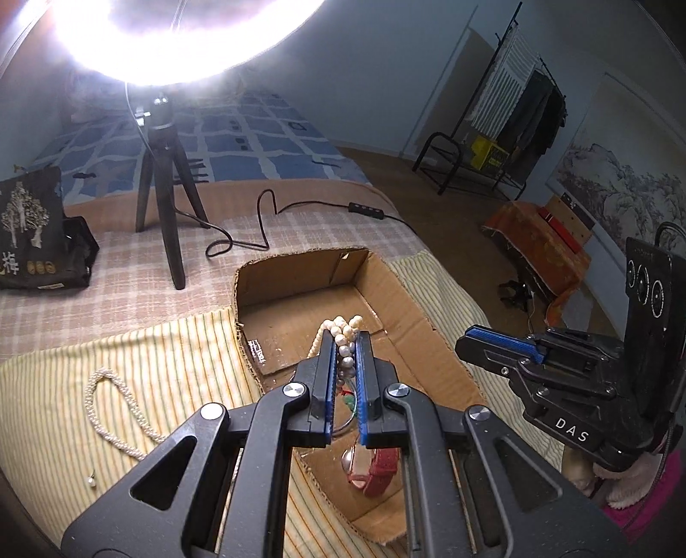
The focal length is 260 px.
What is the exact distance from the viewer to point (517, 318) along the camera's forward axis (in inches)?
40.64

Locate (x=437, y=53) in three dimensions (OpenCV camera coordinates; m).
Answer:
(0.692, -1.588, 1.351)

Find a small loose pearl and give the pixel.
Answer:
[91, 481]

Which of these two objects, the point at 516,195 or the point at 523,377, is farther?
the point at 516,195

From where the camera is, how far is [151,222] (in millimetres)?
304

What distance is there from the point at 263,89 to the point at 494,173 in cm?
194.2

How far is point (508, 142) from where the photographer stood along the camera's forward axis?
5.819 ft

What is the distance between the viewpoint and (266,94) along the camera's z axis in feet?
3.64

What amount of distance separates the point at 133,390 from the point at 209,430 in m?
0.20

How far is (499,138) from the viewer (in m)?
1.82

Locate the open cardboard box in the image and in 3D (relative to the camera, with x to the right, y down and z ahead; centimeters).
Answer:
[408,304], at (7.1, 3.6, 28.1)

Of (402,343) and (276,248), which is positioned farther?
(276,248)

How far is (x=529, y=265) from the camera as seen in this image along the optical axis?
1.31m

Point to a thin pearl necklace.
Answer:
(107, 412)

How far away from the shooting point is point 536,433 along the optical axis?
0.869ft

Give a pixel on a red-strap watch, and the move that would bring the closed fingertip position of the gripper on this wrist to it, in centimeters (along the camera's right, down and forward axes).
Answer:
[377,470], offset (2.4, 10.4, 1.4)

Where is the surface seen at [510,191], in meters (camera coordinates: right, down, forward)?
(2.019, -0.966, 2.631)

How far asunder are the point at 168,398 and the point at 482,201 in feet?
7.96

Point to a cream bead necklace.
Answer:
(343, 333)

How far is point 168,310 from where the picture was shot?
0.24 meters

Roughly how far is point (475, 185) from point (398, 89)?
50.30 inches
